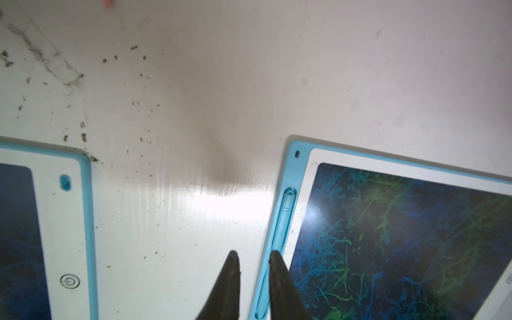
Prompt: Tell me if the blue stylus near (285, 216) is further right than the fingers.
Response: Yes.

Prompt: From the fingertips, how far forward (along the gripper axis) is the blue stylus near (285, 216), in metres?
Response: 0.04 m.

